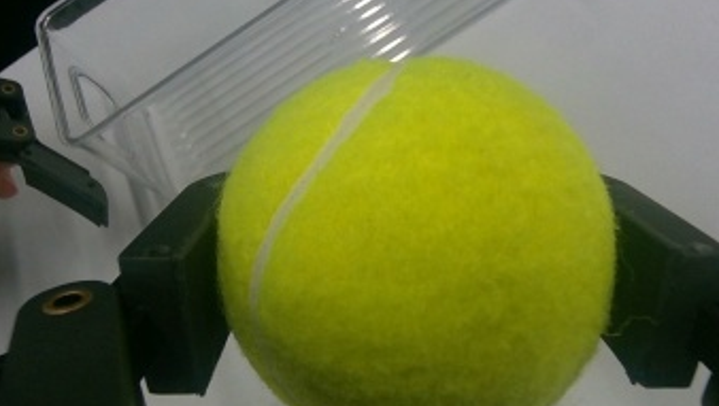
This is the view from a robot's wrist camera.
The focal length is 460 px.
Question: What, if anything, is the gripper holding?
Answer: A yellow-green tennis ball.

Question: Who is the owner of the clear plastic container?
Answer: The photo cannot show this.

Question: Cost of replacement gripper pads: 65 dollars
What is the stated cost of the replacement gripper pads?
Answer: 65 dollars

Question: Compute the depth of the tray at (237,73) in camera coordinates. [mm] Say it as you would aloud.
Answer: two hundred eighty-five millimetres

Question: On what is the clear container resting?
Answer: On a white surface.

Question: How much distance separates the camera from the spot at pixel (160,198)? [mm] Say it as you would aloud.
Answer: two hundred sixty-four millimetres

